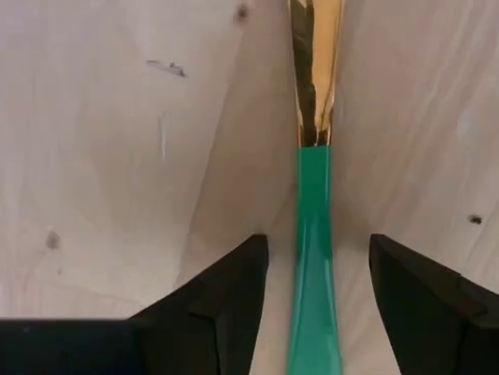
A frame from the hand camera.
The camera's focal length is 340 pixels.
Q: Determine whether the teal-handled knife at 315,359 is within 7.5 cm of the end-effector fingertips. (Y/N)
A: Y
